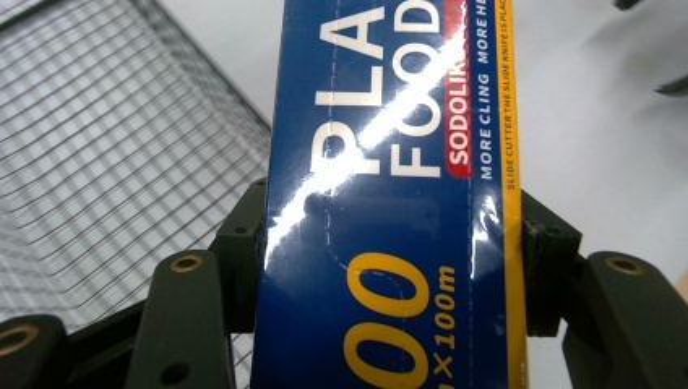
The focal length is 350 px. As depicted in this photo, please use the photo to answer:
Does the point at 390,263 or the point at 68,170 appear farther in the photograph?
the point at 68,170

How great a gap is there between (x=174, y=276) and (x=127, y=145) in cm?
22.6

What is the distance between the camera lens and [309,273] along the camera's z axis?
0.242 feet

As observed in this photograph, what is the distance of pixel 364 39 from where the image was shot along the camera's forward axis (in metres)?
0.083

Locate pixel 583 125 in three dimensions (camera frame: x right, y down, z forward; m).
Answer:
(0.184, -0.053, 0.268)

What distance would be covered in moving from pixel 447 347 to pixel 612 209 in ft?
0.835

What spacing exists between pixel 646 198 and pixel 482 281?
0.880 feet

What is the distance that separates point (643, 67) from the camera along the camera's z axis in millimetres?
283

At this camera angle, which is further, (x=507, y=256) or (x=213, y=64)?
(x=213, y=64)

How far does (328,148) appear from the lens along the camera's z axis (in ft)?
0.258

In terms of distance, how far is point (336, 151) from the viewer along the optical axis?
78mm

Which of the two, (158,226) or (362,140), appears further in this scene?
(158,226)

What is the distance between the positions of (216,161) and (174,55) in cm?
8.8

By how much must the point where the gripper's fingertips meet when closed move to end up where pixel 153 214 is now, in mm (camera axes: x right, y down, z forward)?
(-140, 12, 128)

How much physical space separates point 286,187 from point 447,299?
0.041 meters

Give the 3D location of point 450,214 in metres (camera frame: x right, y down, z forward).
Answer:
(0.022, 0.004, 0.074)

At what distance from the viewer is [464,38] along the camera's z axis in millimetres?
82

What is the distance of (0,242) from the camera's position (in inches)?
8.64

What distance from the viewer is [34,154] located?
0.804ft

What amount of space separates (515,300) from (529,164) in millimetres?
220

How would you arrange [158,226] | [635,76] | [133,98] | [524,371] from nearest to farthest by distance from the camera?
[524,371] → [158,226] → [133,98] → [635,76]

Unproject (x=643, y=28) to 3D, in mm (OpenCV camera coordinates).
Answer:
(250, -140, 293)

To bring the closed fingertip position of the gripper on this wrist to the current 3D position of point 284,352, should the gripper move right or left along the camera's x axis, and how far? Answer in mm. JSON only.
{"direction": "left", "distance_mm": 22}

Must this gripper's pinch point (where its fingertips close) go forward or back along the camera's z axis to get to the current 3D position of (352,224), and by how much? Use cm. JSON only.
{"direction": "back", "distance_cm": 3.7}

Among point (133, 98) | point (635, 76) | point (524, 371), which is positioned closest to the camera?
point (524, 371)

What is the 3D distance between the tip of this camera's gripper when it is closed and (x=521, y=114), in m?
0.212

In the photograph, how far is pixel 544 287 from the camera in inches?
2.89
